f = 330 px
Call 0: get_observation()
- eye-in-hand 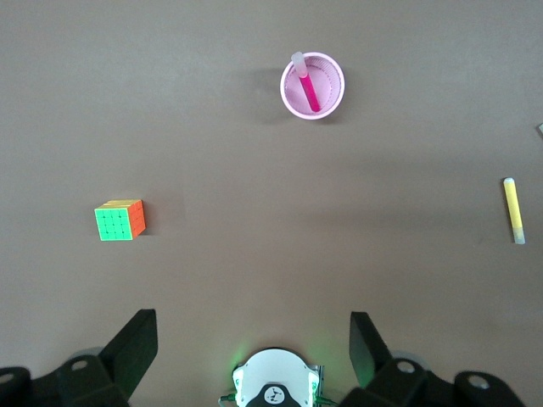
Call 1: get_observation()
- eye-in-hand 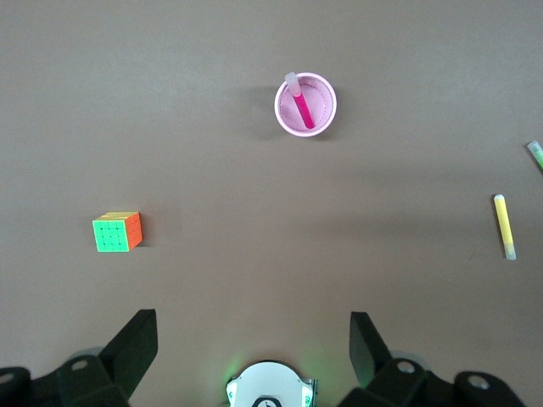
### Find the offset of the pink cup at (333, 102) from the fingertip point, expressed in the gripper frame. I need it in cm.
9.6 cm right, 18.7 cm up, 33.2 cm forward

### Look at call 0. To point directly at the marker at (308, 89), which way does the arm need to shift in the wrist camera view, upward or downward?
Up

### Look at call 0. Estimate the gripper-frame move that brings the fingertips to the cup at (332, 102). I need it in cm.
9.7 cm right, 19.0 cm up, 34.4 cm forward

